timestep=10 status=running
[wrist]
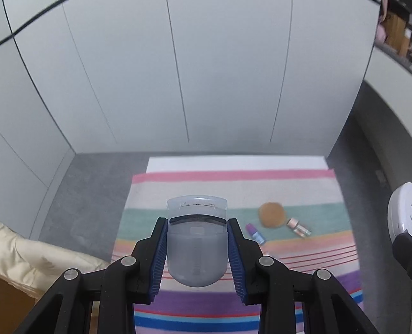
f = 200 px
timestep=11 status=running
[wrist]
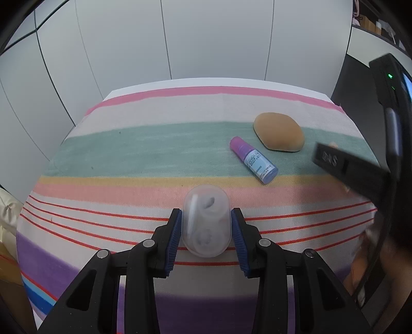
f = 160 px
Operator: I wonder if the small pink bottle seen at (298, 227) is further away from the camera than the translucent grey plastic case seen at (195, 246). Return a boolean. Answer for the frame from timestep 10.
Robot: True
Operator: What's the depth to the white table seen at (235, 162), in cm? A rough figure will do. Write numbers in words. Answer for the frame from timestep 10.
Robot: Fifty-four centimetres.
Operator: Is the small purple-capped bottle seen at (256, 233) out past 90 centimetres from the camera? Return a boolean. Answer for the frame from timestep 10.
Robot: False
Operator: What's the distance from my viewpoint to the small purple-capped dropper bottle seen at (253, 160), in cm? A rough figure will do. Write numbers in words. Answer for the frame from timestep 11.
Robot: Fourteen centimetres.
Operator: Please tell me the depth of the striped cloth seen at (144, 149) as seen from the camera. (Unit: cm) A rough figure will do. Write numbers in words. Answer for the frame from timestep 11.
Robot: Eighteen centimetres.
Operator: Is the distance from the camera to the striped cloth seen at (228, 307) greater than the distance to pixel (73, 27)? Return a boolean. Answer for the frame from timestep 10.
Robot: False
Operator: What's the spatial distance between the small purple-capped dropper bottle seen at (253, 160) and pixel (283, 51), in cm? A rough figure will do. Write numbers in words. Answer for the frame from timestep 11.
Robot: Seventy-two centimetres.
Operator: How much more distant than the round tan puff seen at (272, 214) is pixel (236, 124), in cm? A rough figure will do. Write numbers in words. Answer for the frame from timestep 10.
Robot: Fifty-seven centimetres.
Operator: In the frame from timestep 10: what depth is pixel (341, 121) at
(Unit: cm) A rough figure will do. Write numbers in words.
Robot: Eighty-eight centimetres.
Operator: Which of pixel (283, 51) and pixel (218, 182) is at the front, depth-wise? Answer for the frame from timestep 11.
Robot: Pixel (218, 182).
